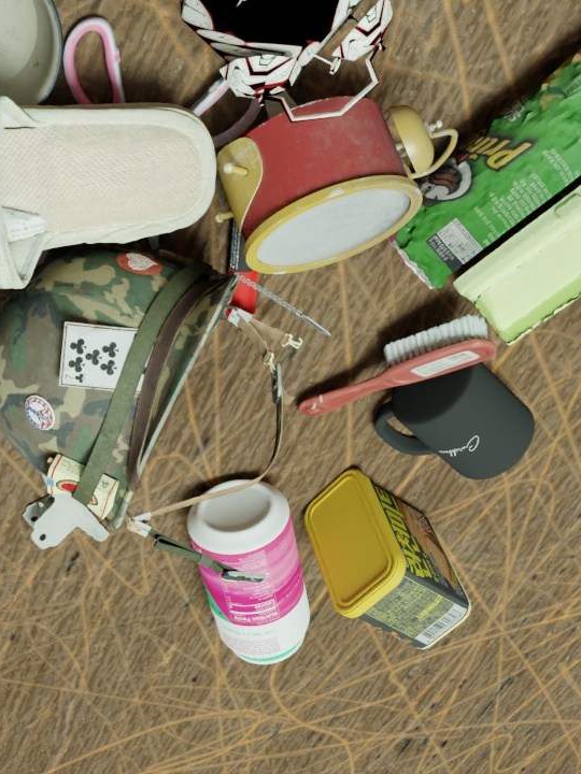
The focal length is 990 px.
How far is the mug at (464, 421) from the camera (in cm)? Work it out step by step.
Edge pixels: (374, 423), (535, 423)
True size across the line of sight ~ 13.3 cm
Apparent size = 535 - 374 = 161 px
Distance from the camera = focal length * true size / apparent size = 990 * 13.3 / 161 = 81.8 cm
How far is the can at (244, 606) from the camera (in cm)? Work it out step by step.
Edge pixels: (231, 492), (279, 661)
True size across the line of sight ~ 15.7 cm
Apparent size = sqrt((279 - 231)**2 + (661 - 492)**2) = 176 px
Distance from the camera = focal length * true size / apparent size = 990 * 15.7 / 176 = 88.3 cm
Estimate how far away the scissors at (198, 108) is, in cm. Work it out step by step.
Edge pixels: (63, 47), (240, 135)
True size across the line of sight ~ 13.5 cm
Apparent size = sqrt((240 - 63)**2 + (135 - 47)**2) = 198 px
Distance from the camera = focal length * true size / apparent size = 990 * 13.5 / 198 = 67.5 cm
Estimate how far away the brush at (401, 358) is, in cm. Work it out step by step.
Edge pixels: (297, 408), (493, 342)
True size across the line of sight ~ 16.4 cm
Apparent size = sqrt((493 - 297)**2 + (408 - 342)**2) = 207 px
Distance from the camera = focal length * true size / apparent size = 990 * 16.4 / 207 = 78.4 cm
